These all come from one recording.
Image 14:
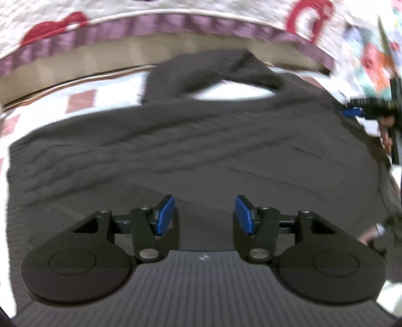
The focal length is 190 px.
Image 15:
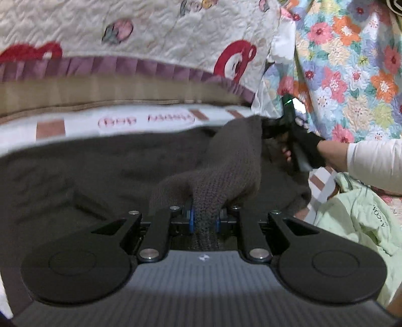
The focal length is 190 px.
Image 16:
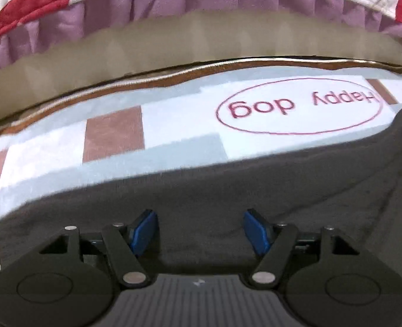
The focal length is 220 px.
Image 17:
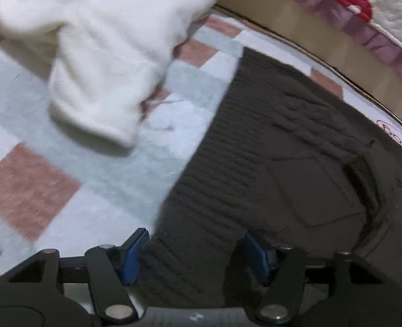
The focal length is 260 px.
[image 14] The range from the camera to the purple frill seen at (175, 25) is 0.331 m.
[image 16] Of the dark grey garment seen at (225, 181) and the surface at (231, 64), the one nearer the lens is the dark grey garment seen at (225, 181).
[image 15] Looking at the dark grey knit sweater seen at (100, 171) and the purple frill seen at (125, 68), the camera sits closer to the dark grey knit sweater.
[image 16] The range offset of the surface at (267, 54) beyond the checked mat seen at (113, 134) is 0.079 m.
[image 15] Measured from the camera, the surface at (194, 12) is 0.427 m away.
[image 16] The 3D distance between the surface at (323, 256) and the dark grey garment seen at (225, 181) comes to 0.101 m.
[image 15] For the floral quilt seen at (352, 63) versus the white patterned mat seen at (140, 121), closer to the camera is the white patterned mat.
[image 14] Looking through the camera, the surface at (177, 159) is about 0.236 m away.
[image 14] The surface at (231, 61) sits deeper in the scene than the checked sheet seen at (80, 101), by 0.073 m.
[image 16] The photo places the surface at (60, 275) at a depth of 0.055 m.
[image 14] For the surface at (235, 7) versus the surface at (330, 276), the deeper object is the surface at (235, 7).
